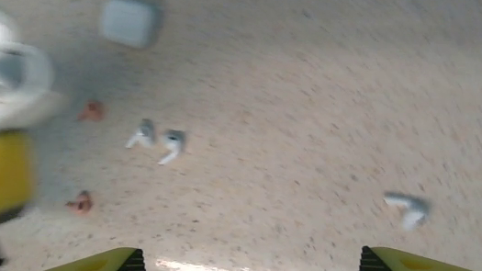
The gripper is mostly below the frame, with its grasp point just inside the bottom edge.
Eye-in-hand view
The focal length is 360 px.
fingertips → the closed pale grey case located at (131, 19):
30.9 centimetres
